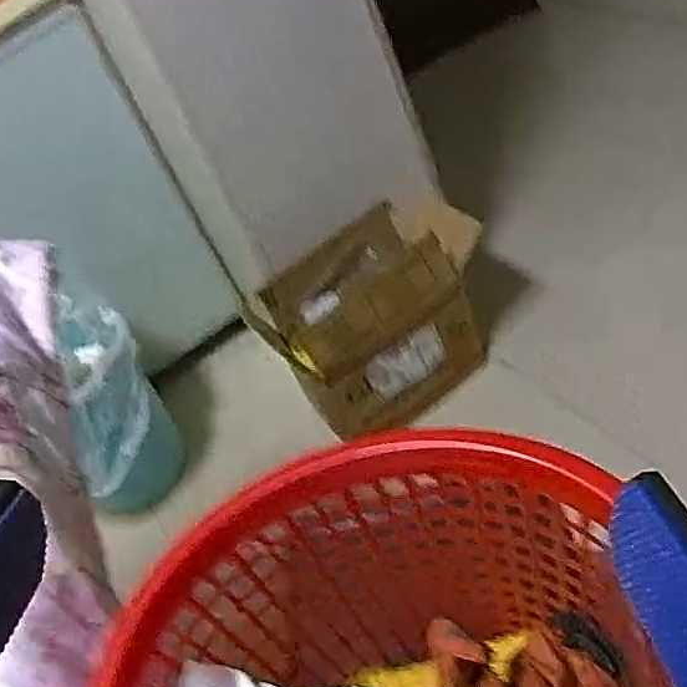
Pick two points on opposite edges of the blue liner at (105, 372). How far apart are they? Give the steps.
Actual span ~ 38.1 cm
Endpoints: (78, 285), (149, 508)
Span in pixels = sqrt((149 - 78)**2 + (508 - 285)**2) = 234 px
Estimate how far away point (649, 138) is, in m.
1.51
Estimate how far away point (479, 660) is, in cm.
22.2
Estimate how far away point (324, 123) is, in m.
1.08
